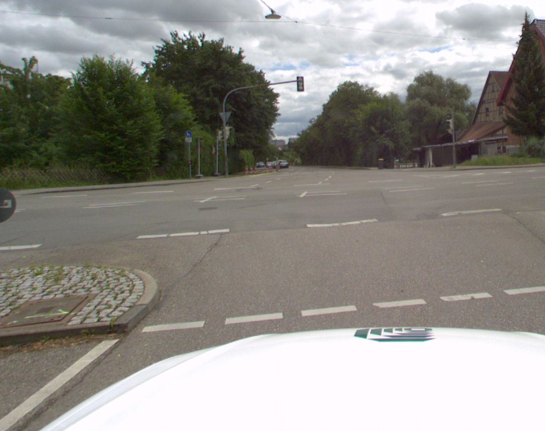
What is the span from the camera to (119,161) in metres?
28.9

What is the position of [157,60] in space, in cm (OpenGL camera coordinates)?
(-1102, 1533, -5004)

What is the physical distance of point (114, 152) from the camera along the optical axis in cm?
2839

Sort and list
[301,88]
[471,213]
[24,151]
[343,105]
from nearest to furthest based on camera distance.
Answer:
1. [471,213]
2. [301,88]
3. [24,151]
4. [343,105]

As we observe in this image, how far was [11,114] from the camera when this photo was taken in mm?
34024

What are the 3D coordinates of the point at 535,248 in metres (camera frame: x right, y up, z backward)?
(3.74, -0.52, -6.28)

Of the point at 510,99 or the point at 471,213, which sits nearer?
the point at 471,213

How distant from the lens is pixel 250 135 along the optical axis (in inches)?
2040

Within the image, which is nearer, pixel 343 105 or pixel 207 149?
pixel 207 149

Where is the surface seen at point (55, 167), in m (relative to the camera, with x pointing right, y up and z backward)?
(-10.79, 2.65, -28.07)

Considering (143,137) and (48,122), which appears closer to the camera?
(143,137)

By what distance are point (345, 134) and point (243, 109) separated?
22.3 metres

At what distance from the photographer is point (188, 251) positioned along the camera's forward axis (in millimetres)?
7956

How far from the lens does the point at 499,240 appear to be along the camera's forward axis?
6846 mm

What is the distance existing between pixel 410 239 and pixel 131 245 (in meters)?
4.66

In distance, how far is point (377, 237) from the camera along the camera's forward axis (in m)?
7.79

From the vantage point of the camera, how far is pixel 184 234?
32.1ft

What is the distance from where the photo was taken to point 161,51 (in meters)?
48.4

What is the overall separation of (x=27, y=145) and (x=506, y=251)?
37.2m

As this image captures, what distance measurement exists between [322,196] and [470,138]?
43443mm

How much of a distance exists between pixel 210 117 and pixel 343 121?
75.4ft

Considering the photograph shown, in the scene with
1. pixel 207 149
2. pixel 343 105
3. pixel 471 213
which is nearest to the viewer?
pixel 471 213

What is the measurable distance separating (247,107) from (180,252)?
1780 inches
